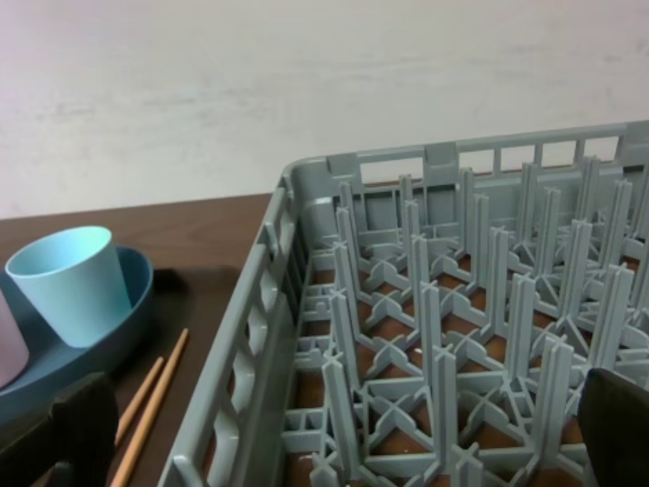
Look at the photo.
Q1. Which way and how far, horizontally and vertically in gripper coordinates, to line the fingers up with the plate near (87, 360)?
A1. 0.194 m to the left / 0.139 m down

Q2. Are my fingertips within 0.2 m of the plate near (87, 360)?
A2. no

